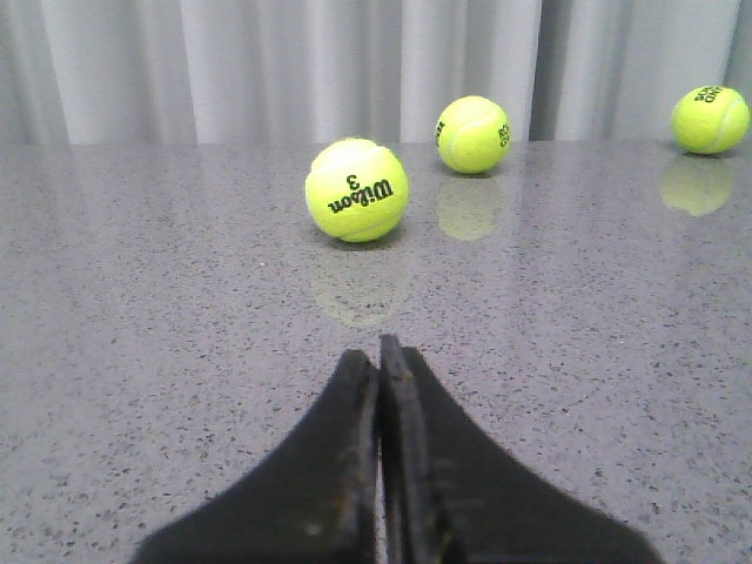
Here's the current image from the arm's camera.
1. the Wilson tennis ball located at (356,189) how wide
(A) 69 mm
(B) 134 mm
(A)
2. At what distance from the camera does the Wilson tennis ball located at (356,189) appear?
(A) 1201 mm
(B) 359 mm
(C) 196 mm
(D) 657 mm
(B)
